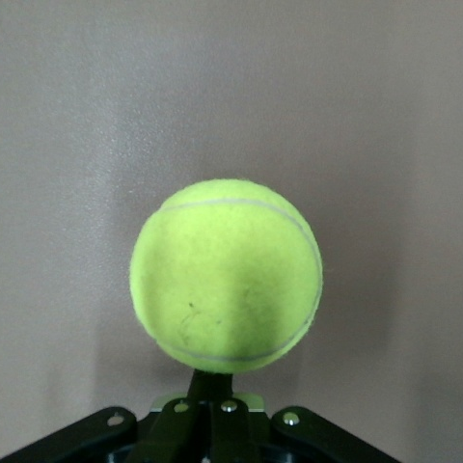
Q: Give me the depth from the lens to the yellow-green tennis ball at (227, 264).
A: around 4.0 inches
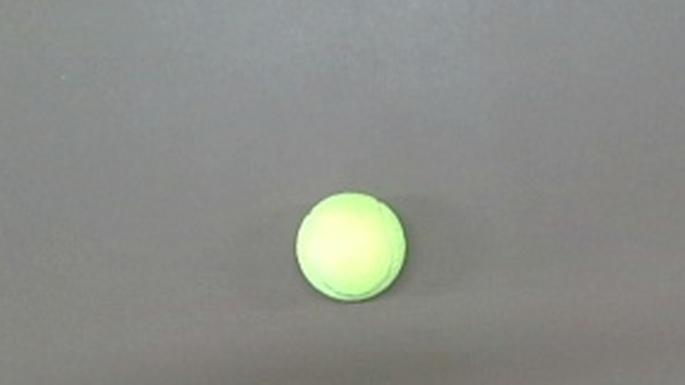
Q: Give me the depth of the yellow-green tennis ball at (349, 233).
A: around 21.3 inches
